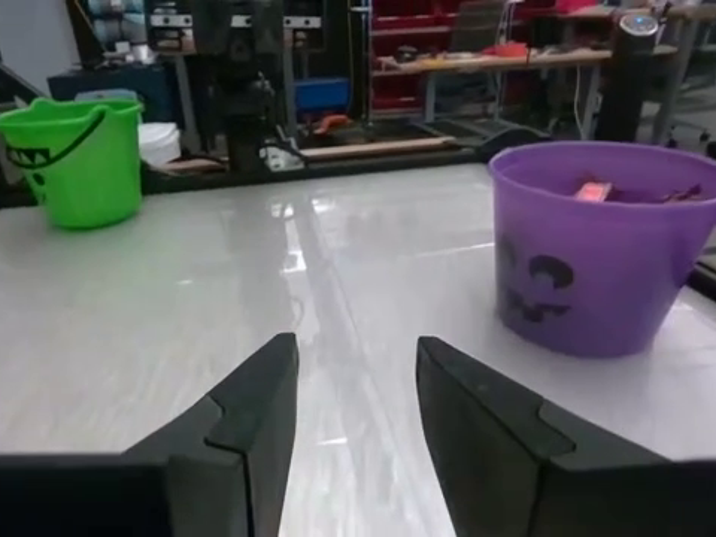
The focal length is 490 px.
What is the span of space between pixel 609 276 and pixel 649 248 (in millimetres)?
27

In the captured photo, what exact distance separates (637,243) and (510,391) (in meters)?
0.253

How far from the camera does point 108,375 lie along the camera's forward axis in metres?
0.324

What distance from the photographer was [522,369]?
332 millimetres

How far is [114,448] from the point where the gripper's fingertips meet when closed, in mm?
228

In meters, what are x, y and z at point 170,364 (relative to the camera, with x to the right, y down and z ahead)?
(-0.134, 0.069, 0.334)

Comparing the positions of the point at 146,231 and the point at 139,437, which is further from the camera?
the point at 146,231

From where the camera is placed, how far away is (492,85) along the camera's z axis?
3541 millimetres

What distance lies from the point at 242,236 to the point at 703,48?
3.652 m

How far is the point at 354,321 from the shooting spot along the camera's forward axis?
1.254 feet

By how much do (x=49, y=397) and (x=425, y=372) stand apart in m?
0.306

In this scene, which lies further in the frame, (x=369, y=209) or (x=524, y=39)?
(x=524, y=39)

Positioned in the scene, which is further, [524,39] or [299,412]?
[524,39]

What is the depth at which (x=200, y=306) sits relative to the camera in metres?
0.404

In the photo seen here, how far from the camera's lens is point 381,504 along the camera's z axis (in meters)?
0.240

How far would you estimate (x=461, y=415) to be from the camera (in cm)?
8.2

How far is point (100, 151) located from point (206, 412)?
1.781 ft

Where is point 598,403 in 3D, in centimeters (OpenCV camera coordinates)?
(14.4, 8.1, 30.4)

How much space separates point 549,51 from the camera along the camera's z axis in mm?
3108

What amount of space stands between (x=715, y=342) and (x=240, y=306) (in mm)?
350

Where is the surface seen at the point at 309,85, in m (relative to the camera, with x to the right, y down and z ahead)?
(-0.365, -1.353, 3.574)

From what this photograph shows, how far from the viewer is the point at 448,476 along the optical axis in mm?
89

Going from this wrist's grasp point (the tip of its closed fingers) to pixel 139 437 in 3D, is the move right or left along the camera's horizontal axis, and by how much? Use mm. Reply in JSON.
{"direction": "left", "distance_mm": 129}

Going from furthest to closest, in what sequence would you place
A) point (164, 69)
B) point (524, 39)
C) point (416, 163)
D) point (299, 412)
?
1. point (524, 39)
2. point (164, 69)
3. point (416, 163)
4. point (299, 412)

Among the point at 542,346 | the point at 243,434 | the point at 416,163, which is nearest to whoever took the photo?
the point at 243,434

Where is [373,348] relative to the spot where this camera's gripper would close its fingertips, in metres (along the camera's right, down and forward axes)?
(0.010, 0.039, 0.243)

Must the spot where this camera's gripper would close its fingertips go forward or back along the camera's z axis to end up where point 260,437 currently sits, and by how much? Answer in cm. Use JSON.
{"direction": "back", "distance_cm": 4.7}
